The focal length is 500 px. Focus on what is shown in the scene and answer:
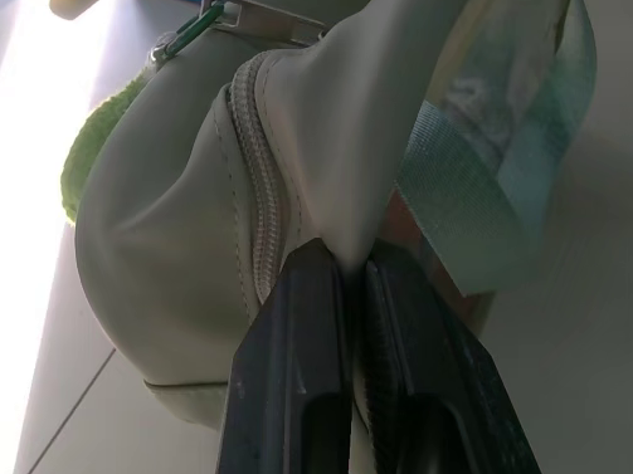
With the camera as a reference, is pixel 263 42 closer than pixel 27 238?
Yes

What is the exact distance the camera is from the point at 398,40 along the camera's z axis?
0.293ft

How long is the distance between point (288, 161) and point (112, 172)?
0.05 m

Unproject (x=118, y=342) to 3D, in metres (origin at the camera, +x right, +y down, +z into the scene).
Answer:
(-0.053, 0.029, 0.133)

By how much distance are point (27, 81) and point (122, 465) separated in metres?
0.37

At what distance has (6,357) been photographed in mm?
262

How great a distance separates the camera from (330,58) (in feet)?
0.32

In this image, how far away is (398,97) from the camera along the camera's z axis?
88 millimetres

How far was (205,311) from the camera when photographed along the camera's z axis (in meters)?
0.12

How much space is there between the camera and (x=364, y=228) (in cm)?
8.5

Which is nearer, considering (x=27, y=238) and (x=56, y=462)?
(x=56, y=462)

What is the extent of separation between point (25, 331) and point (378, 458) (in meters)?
0.26

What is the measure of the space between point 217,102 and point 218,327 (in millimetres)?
54

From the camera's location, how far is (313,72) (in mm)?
97

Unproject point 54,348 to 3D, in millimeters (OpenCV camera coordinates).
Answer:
(-139, 60, 261)

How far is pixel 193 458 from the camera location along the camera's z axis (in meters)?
0.22

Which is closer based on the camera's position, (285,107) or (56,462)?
(285,107)
